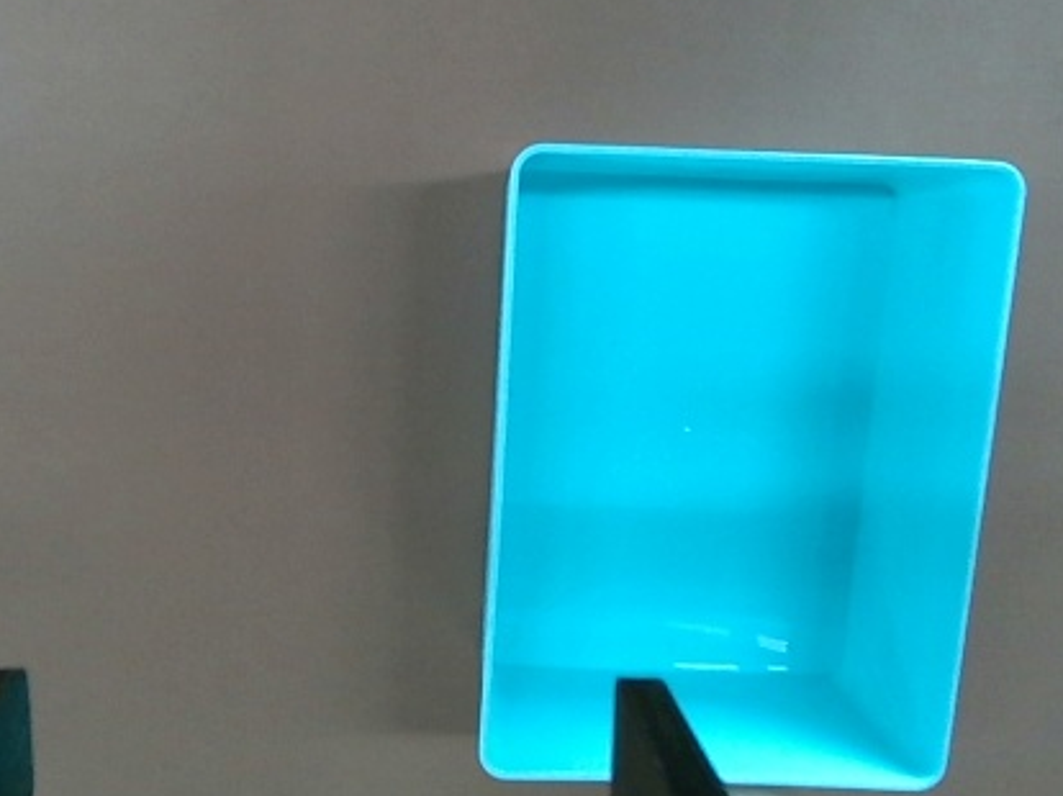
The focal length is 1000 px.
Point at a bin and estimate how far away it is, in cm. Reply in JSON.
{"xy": [738, 458], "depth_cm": 58.5}
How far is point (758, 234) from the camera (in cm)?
56.4
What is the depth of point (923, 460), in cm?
54.0
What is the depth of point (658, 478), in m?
0.587
